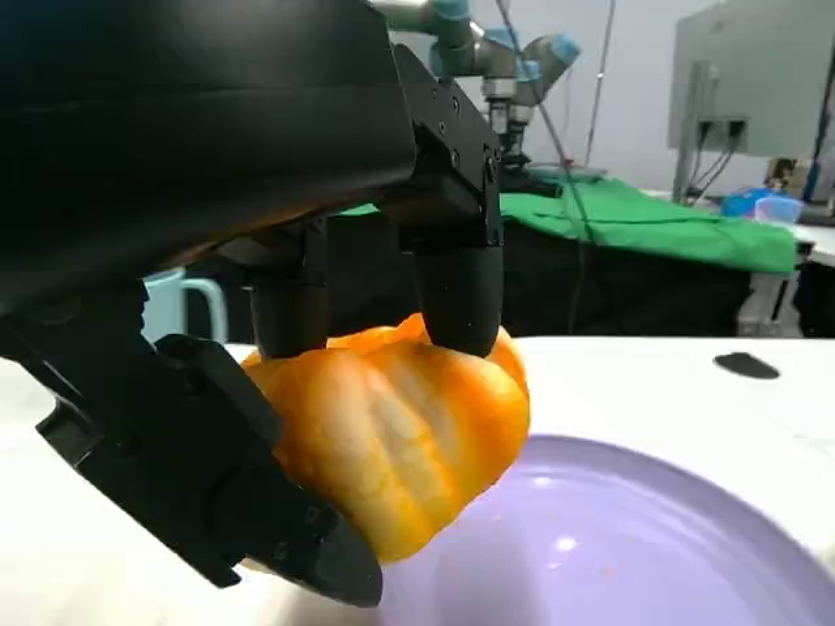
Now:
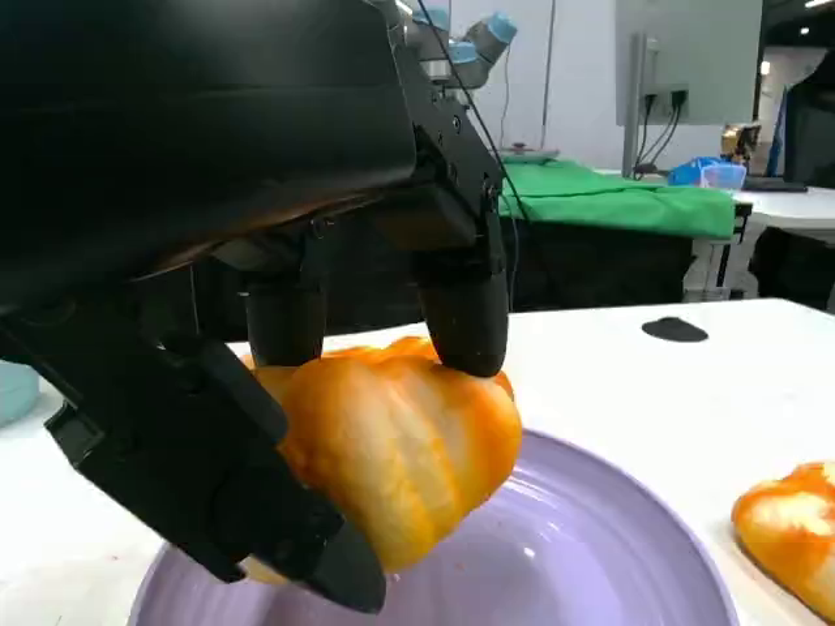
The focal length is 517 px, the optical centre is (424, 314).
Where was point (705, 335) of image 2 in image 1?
[777, 373]
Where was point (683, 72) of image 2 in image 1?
[743, 103]
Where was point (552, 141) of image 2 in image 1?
[599, 159]
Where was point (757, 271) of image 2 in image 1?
[798, 304]
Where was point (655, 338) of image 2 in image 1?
[726, 372]
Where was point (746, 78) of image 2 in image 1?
[810, 114]
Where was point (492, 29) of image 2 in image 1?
[555, 49]
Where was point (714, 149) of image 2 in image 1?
[759, 176]
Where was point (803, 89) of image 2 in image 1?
out of view
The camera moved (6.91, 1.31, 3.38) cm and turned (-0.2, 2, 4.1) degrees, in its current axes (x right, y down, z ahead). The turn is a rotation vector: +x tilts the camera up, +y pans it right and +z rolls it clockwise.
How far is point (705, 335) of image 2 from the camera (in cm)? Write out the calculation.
In image 1: (777, 373)
Lens distortion: small
Without the rotation = (777, 373) rotated by (0.2, -2, -4.1) degrees = (754, 346)
Shift in x = 754 - 705 = 49 px
Pixels from centre = 754 - 424 = 330 px
Depth = (focal length * move right - pixels from centre * move ahead) / shift = (517 * 6.91 - 330 * 3.38) / 49 = (3572.47 - 1115.4) / 49 = 2457.07 / 49 = 50.1 cm
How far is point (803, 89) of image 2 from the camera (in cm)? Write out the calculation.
In image 1: out of view, so can't triangulate
Depth ≈ 152.9 cm
